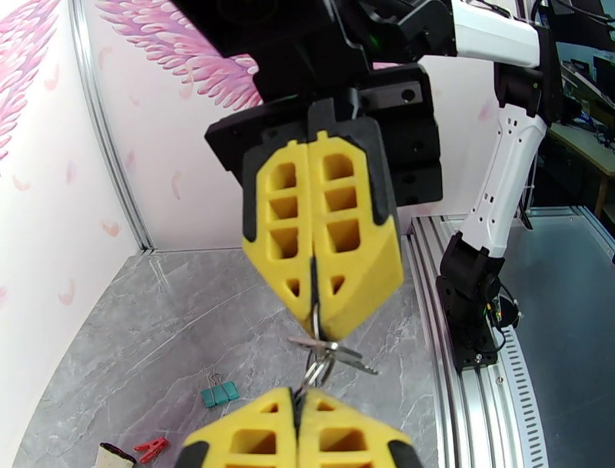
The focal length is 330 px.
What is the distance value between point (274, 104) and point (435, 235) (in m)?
0.61

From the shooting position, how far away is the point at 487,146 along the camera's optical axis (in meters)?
0.61

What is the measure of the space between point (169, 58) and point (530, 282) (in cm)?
88.9

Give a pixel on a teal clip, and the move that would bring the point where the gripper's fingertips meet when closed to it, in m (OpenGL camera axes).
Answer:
[221, 395], offset (-0.117, -0.172, -0.323)

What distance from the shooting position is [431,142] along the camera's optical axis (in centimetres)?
13.2

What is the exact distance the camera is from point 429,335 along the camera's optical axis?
45.3 centimetres

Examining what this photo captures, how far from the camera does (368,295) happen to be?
0.10m

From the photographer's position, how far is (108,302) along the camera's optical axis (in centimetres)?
64.7

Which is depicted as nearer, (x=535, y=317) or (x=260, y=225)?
(x=260, y=225)

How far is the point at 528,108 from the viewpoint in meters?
0.28

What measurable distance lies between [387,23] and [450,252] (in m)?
0.32

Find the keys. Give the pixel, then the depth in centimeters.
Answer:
(331,353), 9.5 centimeters

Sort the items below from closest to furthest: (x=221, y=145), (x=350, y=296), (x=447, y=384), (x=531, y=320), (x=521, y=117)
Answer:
(x=350, y=296)
(x=221, y=145)
(x=521, y=117)
(x=447, y=384)
(x=531, y=320)

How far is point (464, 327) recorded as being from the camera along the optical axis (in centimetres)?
42.8

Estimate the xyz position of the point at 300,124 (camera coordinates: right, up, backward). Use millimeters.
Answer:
(0, 46, -121)

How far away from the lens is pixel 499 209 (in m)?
0.34

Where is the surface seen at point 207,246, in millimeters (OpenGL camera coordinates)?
(-257, -16, -861)

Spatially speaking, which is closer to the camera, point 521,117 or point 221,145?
point 221,145

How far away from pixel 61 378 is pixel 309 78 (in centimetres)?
68.7
